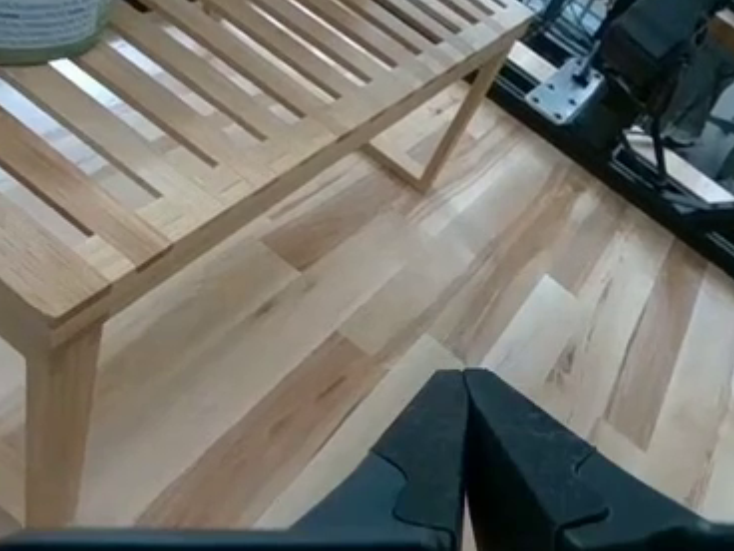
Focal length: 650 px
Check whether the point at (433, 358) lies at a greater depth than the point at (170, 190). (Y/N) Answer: Y.
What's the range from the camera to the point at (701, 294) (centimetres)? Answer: About 61.3 cm from the camera.
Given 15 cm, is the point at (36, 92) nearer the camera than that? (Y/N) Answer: N.
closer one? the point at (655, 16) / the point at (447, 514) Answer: The point at (447, 514) is closest.
